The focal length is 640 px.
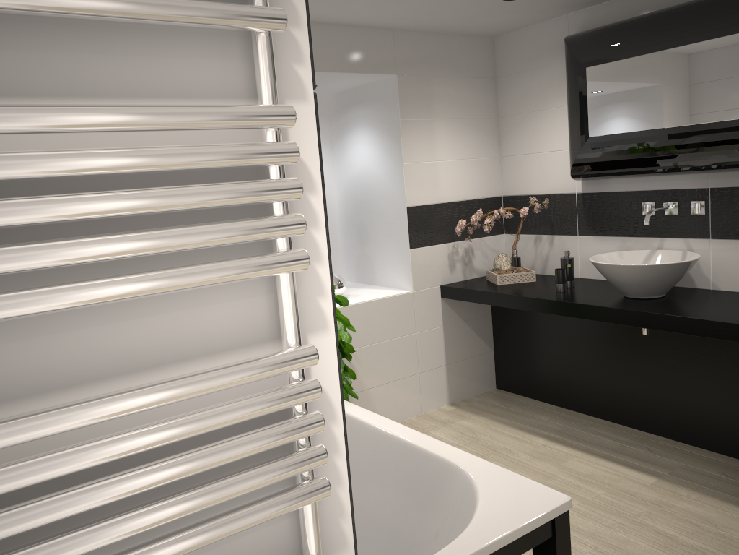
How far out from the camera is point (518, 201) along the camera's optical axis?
15.0 feet

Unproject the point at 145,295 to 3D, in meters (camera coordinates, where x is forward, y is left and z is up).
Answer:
(0.54, 0.19, -0.03)

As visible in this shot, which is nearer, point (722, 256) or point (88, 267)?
point (88, 267)

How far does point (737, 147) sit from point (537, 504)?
2.23 m

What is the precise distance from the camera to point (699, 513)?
9.38 feet

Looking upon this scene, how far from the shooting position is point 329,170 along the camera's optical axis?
4802 millimetres

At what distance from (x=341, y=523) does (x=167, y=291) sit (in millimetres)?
352

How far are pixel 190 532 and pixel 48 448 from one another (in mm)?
143

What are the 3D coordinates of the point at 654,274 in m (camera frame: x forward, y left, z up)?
(3.26, -1.45, -0.09)

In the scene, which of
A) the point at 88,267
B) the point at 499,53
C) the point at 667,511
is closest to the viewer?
the point at 88,267

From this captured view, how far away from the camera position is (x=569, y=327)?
4107 mm

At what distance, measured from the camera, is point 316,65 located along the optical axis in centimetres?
373

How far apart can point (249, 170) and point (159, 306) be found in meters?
0.16

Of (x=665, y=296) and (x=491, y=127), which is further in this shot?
(x=491, y=127)

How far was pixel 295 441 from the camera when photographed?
2.14 ft

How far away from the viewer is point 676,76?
3.25 m

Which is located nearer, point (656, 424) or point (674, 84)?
point (674, 84)

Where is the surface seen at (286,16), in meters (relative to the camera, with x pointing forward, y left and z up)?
(0.60, 0.08, 0.22)

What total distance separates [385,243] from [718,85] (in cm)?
218

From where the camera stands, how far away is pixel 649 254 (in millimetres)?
3699

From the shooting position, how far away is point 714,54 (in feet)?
10.1

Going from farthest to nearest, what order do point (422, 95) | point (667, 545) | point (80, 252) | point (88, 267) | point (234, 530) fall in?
1. point (422, 95)
2. point (667, 545)
3. point (234, 530)
4. point (88, 267)
5. point (80, 252)

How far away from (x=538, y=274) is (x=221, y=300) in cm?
407
